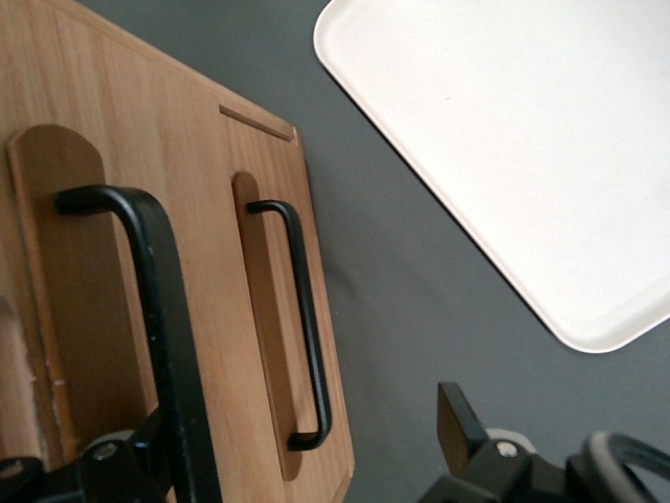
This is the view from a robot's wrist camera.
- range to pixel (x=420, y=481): 40 cm
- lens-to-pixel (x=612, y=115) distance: 32 cm
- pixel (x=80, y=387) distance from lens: 13 cm
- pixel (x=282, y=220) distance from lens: 32 cm
